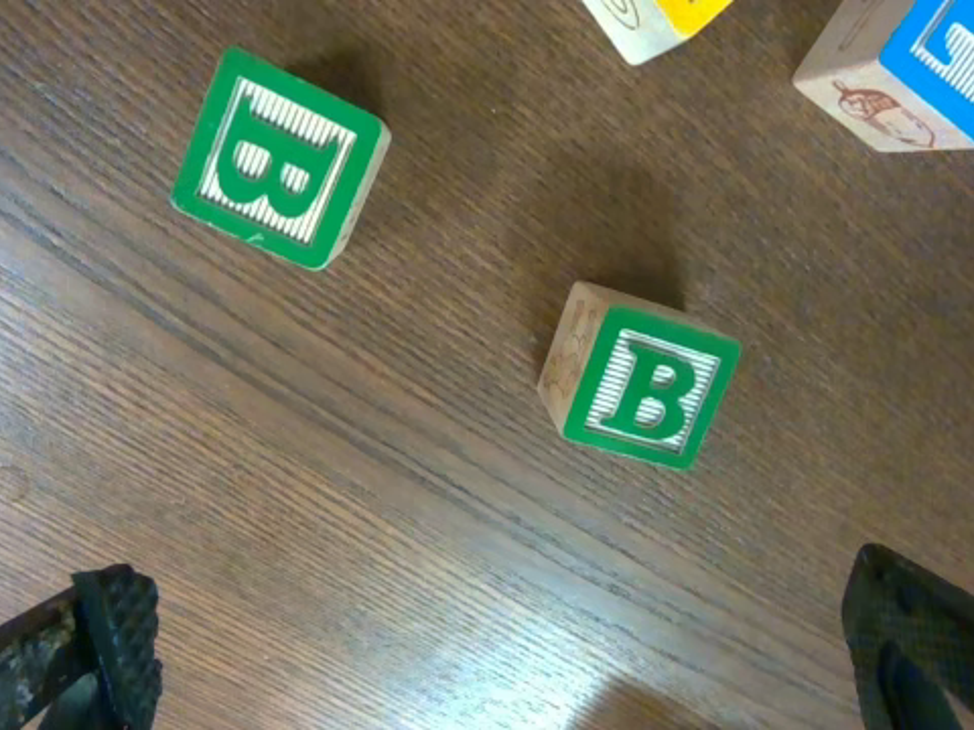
Counting the cube near [922, 69] and the block near [287, 144], how many lie further left in the image than the block near [287, 144]: none or one? None.
Would the block near [287, 144] be left of centre in a horizontally flipped copy of this image? No.
Someone facing the camera is told to glance toward the cube near [922, 69]. With 12 o'clock straight ahead, should they glance nearer 9 o'clock or 3 o'clock? 9 o'clock.
